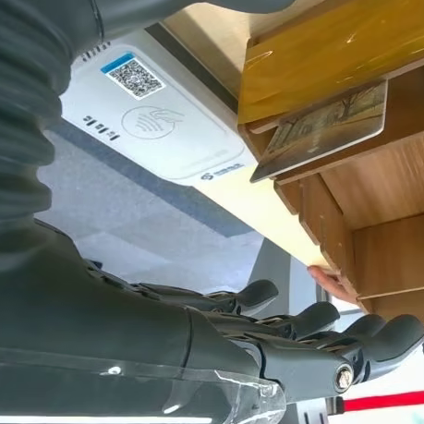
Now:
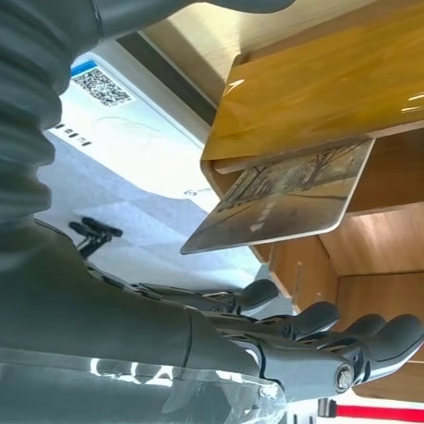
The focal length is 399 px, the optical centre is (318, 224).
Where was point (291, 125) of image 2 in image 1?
[313, 82]
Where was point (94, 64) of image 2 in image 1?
[132, 56]
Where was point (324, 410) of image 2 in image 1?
[332, 408]
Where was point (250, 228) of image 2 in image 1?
[308, 151]
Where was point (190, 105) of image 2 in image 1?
[210, 89]
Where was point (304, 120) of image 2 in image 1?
[324, 77]
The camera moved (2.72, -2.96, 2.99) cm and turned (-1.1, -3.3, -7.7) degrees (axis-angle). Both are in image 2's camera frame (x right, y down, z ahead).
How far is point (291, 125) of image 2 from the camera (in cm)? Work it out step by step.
In image 1: (313, 82)
Lens distortion: small
Corrected for the turn = (313, 82) rotated by (1.1, 3.3, 7.7) degrees = (356, 75)
Parallax in x = 356 − 291 = 65 px
Pixels from centre = 356 − 318 = 38 px
Depth = (focal length × move right − pixels from centre × move ahead) / parallax = (399 × 2.72 − 38 × 2.99) / 65 = (1085.28 − 113.62) / 65 = 971.66 / 65 = 14.9 cm
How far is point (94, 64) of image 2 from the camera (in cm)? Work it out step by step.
In image 1: (132, 56)
Lens distortion: small
Corrected for the turn = (132, 56) rotated by (1.1, 3.3, 7.7) degrees = (182, 29)
Parallax in x = 182 − 94 = 88 px
Pixels from centre = 182 − 318 = -136 px
Depth = (focal length × move right − pixels from centre × move ahead) / parallax = (399 × 2.72 − (-136) × 2.99) / 88 = (1085.28 − (-406.64)) / 88 = 1491.92 / 88 = 17.0 cm
